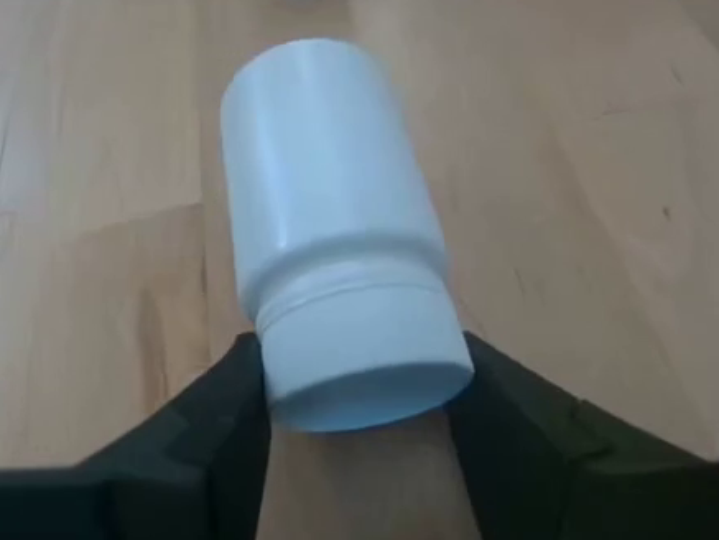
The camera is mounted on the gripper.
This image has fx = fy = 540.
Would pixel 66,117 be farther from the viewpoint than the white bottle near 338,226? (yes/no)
yes
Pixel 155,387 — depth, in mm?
about 118 millimetres
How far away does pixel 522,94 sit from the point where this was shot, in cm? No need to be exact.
about 15 centimetres
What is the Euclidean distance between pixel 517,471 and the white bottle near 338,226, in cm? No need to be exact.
about 4 centimetres
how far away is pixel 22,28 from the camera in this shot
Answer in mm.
about 195 millimetres
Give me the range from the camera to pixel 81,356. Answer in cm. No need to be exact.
about 12 centimetres
